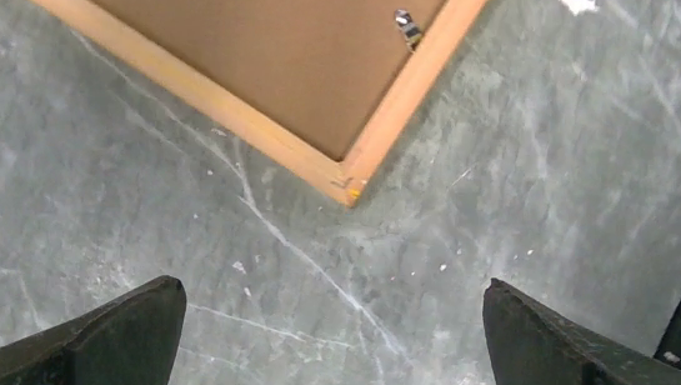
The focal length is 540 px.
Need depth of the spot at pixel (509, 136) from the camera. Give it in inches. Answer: 10.6 inches
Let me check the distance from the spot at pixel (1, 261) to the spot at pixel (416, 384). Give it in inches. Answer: 8.6 inches
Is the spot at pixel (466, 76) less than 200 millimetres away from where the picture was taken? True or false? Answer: false
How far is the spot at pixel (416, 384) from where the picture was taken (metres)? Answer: 0.268 metres
